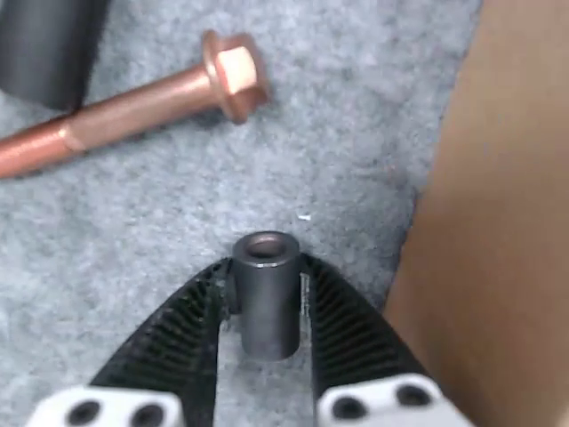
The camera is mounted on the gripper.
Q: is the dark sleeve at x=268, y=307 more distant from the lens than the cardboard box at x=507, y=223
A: yep
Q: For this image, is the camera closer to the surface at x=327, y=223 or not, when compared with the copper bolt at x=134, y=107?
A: nope
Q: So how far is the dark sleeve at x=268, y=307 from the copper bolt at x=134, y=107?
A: That's roughly 59 millimeters.
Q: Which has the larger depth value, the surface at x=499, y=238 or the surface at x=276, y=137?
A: The surface at x=276, y=137 is further away.
